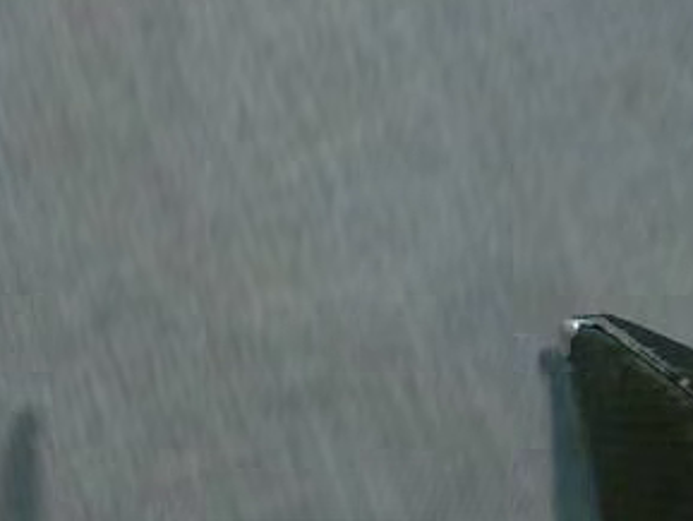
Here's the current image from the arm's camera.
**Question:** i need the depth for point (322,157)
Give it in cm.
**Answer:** 13.4 centimeters or so.

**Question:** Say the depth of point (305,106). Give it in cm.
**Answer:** Looks like 13.5 centimeters.

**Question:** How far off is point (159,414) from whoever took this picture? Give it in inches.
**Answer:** 5.1 inches, roughly.

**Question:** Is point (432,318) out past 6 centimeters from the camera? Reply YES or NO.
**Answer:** YES

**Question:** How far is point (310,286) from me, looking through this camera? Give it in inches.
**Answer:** I'd estimate 5.1 inches.

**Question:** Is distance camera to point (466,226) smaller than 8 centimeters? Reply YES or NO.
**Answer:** NO

